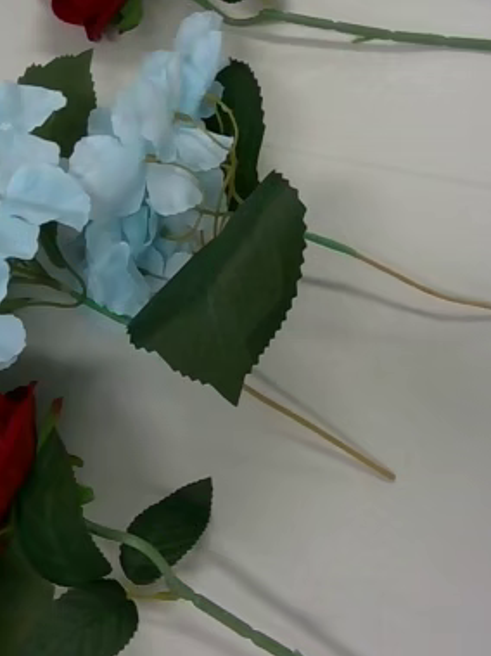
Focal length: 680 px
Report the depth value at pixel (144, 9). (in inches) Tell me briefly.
Somewhere near 15.7 inches.
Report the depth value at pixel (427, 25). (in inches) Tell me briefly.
Somewhere near 15.6 inches.
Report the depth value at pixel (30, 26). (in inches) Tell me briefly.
Somewhere near 15.7 inches.
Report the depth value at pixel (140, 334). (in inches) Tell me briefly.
Somewhere near 10.4 inches.
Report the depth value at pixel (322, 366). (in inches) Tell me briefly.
Somewhere near 14.0 inches.
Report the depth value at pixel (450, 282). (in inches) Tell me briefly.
Somewhere near 14.3 inches.
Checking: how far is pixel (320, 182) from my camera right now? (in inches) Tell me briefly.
About 14.8 inches from the camera.
